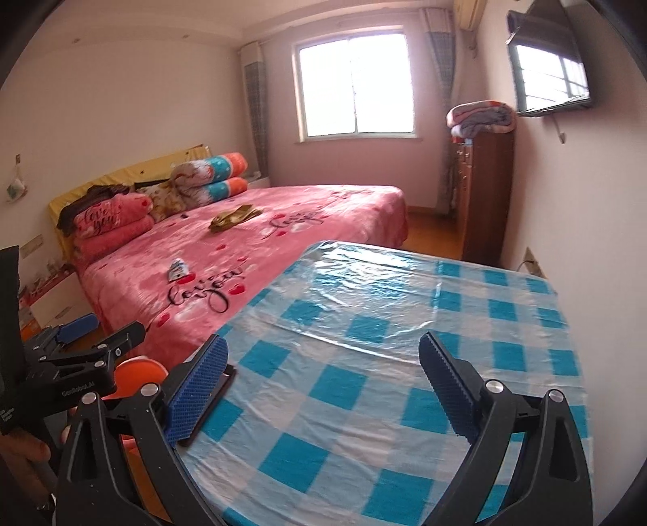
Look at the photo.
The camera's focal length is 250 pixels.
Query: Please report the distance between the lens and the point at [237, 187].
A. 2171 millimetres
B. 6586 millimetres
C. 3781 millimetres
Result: A
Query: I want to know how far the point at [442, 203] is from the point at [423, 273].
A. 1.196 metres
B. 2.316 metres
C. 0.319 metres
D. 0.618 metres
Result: B
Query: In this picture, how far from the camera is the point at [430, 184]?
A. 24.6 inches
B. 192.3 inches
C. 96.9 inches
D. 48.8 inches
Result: C
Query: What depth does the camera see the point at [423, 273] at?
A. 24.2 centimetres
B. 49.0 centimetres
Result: B
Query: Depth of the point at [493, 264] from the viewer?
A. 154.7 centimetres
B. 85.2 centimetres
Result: A
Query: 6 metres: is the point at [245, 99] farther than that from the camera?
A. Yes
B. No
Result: B
